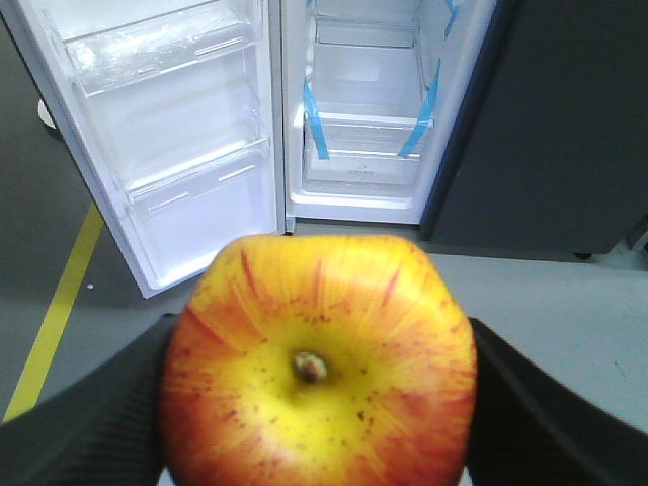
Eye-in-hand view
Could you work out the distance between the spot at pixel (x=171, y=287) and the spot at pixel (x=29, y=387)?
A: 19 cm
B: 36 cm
B
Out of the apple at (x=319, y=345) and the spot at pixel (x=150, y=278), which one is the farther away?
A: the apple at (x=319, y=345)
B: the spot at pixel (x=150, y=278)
B
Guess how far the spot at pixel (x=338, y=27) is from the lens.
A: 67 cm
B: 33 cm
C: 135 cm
C
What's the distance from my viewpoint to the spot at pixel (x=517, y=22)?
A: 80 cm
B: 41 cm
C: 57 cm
A
